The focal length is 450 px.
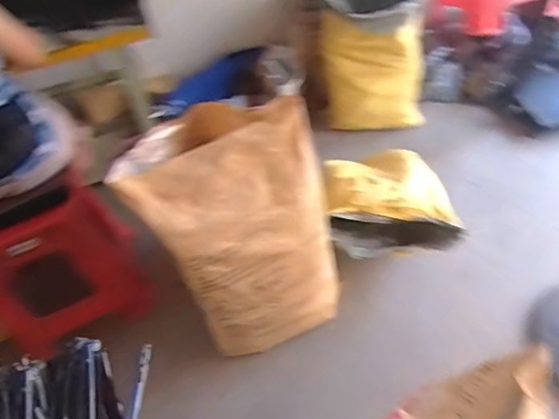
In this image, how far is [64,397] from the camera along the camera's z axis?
375mm

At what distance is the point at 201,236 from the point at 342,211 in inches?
19.62

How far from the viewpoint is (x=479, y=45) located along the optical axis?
1.99 m

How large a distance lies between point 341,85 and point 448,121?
1.829ft

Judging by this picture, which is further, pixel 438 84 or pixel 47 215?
pixel 438 84

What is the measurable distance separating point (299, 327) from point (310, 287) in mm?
171

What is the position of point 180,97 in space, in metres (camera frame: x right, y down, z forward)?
(-0.443, -0.500, 2.026)

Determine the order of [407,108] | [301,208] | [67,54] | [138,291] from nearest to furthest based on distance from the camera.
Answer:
1. [301,208]
2. [67,54]
3. [138,291]
4. [407,108]

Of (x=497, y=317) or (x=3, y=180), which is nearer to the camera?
(x=3, y=180)

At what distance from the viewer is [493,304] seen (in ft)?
4.80

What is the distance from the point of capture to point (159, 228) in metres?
1.01

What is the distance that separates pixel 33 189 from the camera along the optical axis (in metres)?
1.22

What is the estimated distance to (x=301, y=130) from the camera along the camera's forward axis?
106.9 centimetres

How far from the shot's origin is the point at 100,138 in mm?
2125

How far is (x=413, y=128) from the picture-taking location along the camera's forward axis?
2.12 m

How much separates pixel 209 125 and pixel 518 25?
1530 millimetres

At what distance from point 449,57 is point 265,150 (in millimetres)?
1424

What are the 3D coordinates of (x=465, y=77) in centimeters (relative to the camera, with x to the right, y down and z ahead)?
(87.8, -62.0, 206.2)

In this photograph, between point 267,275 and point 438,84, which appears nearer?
point 267,275

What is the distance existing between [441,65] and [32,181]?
1.77 metres

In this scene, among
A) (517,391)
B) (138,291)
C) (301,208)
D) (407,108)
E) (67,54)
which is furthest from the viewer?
(407,108)

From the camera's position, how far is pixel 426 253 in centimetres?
138.5

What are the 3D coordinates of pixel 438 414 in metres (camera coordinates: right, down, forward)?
(0.305, 0.393, 0.840)
